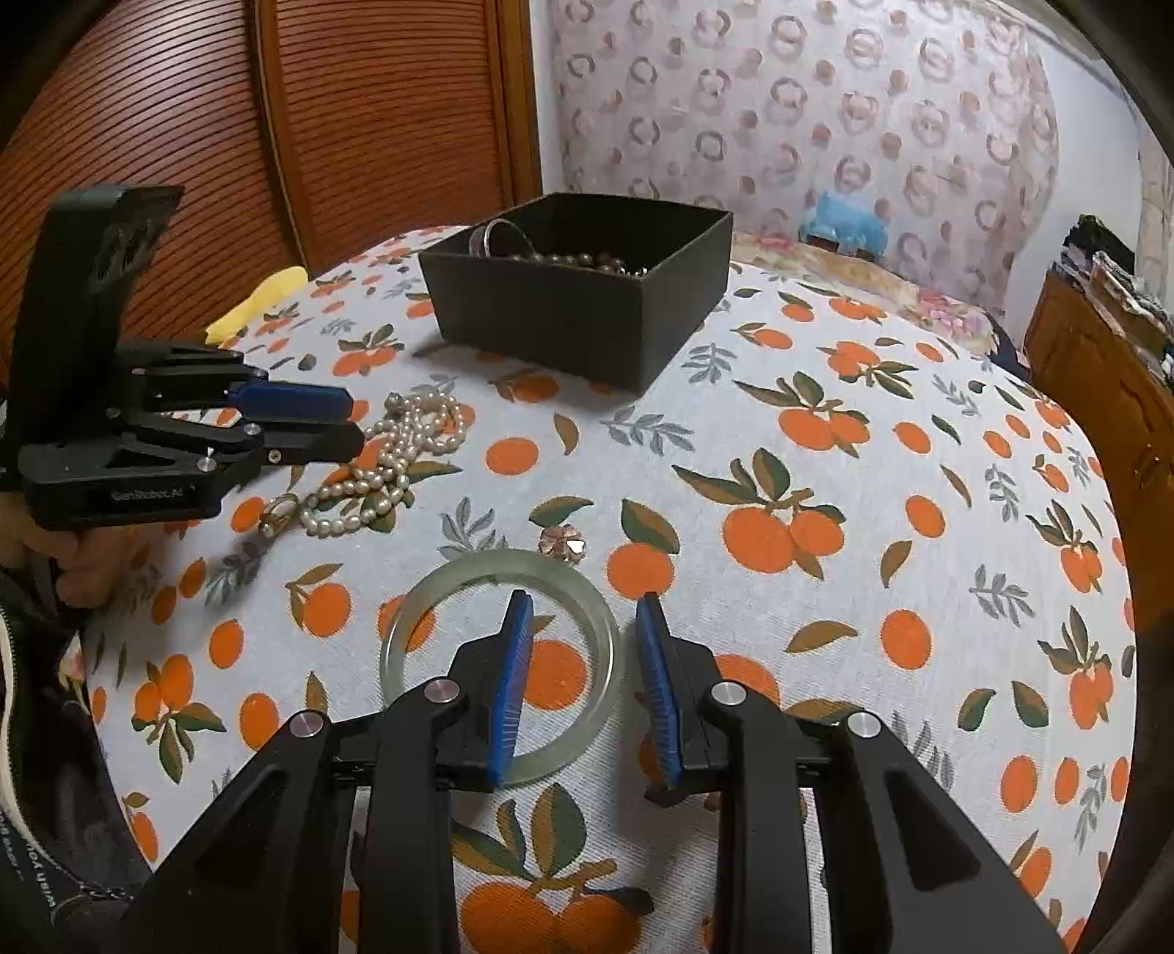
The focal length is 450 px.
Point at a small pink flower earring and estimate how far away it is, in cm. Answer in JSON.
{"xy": [562, 547], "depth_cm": 14.8}
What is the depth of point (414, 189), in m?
0.887
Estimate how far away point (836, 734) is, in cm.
6.6
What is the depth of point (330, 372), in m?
0.237
